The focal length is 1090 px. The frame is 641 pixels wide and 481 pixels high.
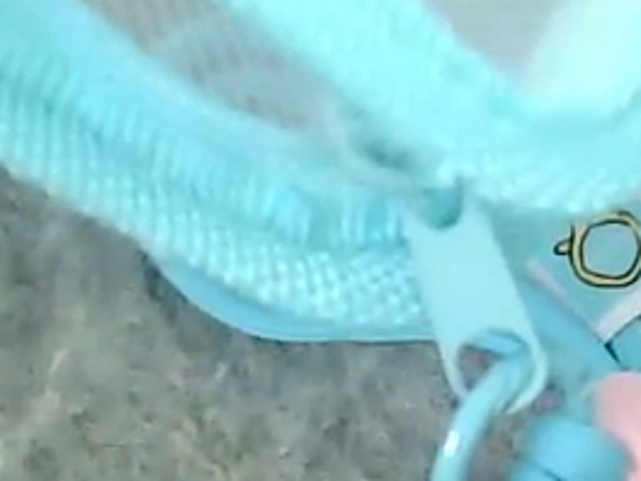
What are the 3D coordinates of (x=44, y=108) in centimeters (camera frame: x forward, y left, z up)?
(11.0, 2.6, 1.2)

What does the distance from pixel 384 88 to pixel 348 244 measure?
23mm

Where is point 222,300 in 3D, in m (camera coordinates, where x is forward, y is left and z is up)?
(0.166, 0.015, -0.009)

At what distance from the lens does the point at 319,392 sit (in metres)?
0.164

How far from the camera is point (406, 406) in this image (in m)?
0.164

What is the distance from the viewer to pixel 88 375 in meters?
0.166

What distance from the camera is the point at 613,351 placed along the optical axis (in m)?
0.164

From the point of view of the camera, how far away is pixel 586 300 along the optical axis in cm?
16.7

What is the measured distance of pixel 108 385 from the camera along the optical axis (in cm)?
16.5

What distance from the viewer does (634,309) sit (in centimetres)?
16.7

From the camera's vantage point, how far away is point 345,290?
0.123 meters

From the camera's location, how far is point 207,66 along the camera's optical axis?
0.174m

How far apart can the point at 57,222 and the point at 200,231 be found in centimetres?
6.1

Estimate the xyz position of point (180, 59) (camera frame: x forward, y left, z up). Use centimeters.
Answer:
(17.6, 2.1, 2.7)

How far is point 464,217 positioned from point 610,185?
16 mm
